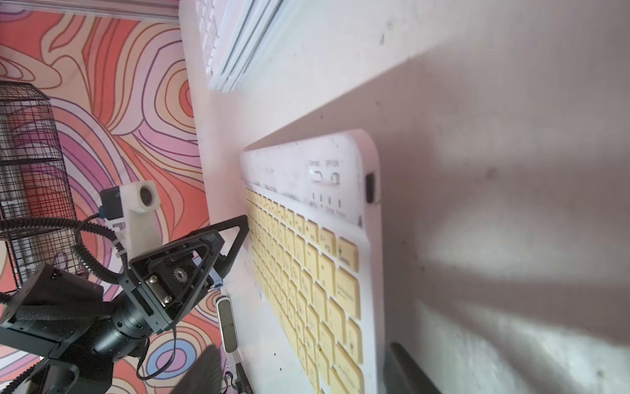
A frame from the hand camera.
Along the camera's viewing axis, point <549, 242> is 73 mm out.
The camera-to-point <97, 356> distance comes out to 287 mm.
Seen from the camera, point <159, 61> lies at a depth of 641 mm.
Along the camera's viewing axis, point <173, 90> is 658 mm out.
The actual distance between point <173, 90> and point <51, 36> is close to 238 mm.
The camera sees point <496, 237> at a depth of 84 mm.
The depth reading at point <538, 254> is 75 mm.
